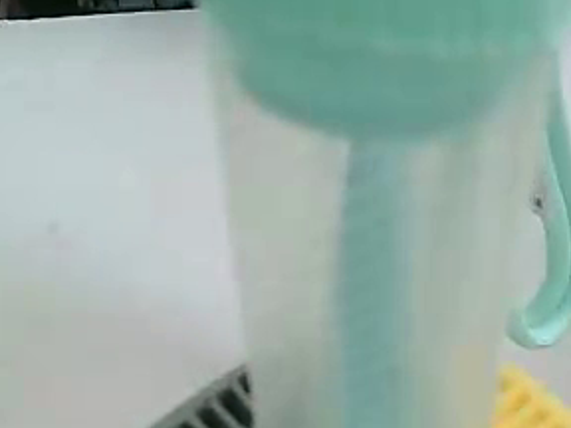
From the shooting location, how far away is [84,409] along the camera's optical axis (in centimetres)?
29.4

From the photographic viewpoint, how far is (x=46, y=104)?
0.420 meters

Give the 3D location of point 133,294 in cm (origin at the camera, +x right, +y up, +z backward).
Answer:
(-5.4, -2.9, -32.9)

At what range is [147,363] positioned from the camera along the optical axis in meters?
0.305

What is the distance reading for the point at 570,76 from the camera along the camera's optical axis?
415mm

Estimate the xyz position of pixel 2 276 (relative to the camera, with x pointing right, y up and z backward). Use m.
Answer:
(-0.102, -0.022, -0.340)

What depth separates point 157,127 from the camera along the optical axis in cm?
40.3

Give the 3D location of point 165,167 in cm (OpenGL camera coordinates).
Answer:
(-5.0, 2.0, -38.1)

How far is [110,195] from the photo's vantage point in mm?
371

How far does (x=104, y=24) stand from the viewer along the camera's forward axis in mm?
471

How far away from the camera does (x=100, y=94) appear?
16.73 inches

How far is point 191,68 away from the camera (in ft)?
1.432
